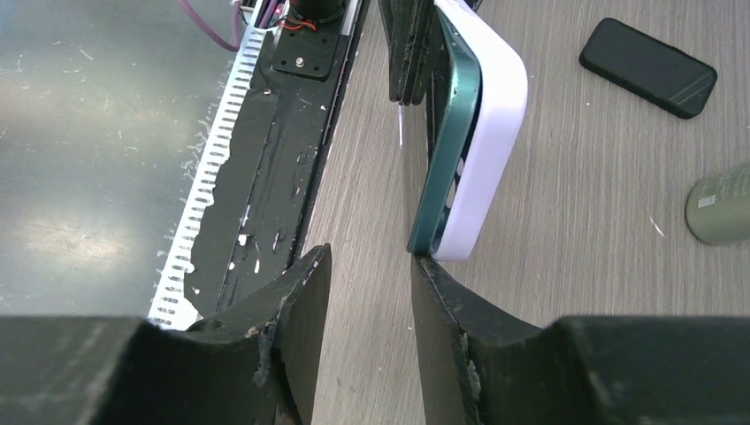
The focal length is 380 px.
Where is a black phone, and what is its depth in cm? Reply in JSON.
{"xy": [648, 67], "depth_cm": 45.1}
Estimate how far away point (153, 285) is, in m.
0.398
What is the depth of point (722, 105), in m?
0.452
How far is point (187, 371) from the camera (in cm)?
4.4
